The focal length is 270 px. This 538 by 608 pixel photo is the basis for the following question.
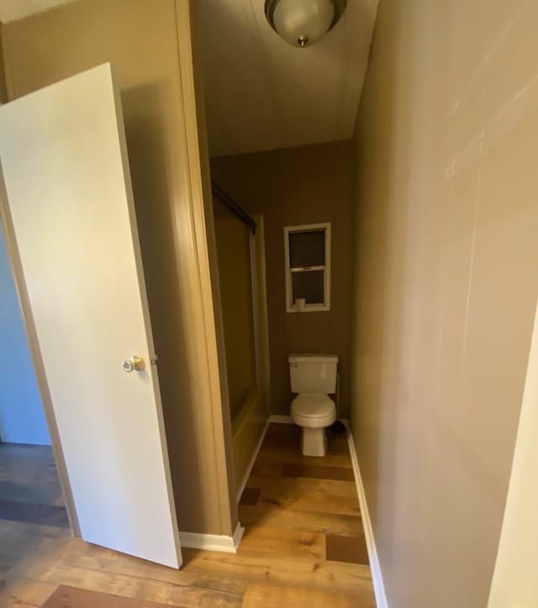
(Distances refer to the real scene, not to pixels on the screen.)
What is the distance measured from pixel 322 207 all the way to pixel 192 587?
2436 mm

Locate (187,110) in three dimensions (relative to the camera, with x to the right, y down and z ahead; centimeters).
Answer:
(-32, -75, 106)

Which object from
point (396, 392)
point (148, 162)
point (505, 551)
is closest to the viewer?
point (505, 551)

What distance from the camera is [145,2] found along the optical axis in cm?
104

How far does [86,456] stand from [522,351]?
5.46 feet

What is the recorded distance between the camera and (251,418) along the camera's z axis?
2.06 metres

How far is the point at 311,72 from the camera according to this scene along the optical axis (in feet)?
4.75

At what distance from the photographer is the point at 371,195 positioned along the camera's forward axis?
4.55 ft

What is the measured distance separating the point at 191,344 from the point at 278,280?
1323 millimetres

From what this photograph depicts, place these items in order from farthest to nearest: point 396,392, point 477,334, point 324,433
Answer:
point 324,433 > point 396,392 > point 477,334

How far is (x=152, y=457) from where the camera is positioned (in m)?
1.16

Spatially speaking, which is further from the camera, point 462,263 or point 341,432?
point 341,432

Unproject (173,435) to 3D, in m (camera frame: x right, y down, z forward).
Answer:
(-0.46, 0.63, 1.31)

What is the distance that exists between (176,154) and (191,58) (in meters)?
0.35

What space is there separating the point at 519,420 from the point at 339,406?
7.44 feet

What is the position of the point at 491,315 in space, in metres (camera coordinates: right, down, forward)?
(0.33, 0.02, 0.41)

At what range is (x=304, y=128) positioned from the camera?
1986mm

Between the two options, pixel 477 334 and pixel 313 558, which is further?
pixel 313 558

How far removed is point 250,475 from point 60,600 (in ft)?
3.42

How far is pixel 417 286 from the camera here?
72 centimetres

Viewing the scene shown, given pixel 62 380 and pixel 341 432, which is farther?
pixel 341 432

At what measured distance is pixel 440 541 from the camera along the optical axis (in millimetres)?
572

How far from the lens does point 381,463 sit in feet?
3.71
